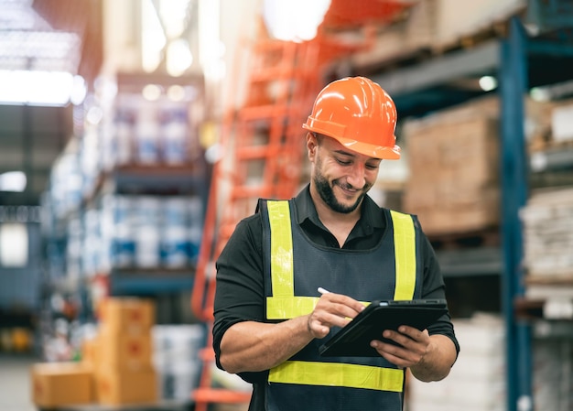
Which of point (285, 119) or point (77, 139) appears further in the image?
point (77, 139)

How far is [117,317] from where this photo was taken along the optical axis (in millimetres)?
7102

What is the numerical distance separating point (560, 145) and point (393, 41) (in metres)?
1.57

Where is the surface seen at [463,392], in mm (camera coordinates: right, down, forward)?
(1007, 1062, 4855)

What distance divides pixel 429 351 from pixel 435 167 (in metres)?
3.19

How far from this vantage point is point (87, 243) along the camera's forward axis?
9094mm

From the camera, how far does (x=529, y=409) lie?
4.71 m

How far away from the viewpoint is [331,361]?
2.16 m

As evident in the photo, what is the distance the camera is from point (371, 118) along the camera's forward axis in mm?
2305

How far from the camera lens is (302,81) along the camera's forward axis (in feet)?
21.5

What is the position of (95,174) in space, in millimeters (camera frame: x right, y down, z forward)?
(-1935, -316, 8656)

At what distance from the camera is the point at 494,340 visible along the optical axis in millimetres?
4812

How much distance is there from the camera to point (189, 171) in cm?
777

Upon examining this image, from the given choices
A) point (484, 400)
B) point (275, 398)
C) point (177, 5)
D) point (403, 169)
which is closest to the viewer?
point (275, 398)

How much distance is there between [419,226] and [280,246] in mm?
443

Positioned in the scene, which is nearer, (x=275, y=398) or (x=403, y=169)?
(x=275, y=398)

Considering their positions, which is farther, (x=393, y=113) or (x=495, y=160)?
(x=495, y=160)

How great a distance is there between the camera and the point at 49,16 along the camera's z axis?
18547 millimetres

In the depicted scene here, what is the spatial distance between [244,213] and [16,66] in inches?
762

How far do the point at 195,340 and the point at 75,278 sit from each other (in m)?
3.99

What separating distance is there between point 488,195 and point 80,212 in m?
6.77

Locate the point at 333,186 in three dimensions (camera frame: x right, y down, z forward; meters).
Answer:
(0.12, -0.05, 2.22)

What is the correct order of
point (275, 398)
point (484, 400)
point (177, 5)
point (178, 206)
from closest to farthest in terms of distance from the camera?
1. point (275, 398)
2. point (484, 400)
3. point (178, 206)
4. point (177, 5)
